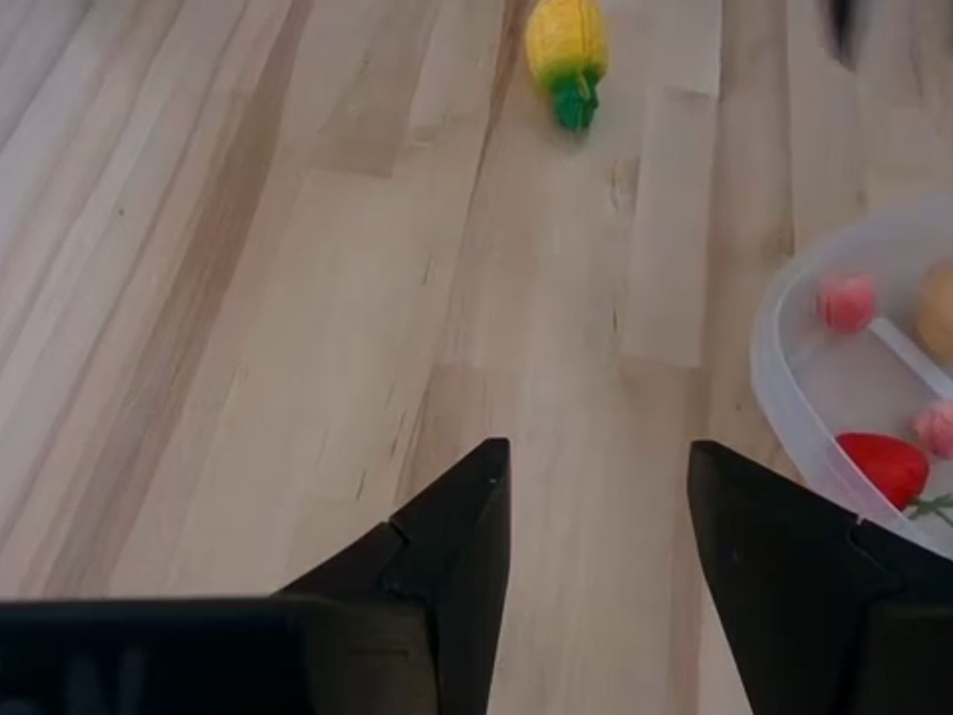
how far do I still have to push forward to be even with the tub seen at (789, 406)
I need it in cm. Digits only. 17.0
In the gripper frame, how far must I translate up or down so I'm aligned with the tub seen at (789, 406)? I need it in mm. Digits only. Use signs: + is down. +62
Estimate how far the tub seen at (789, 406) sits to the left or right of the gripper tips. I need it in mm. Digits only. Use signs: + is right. +101
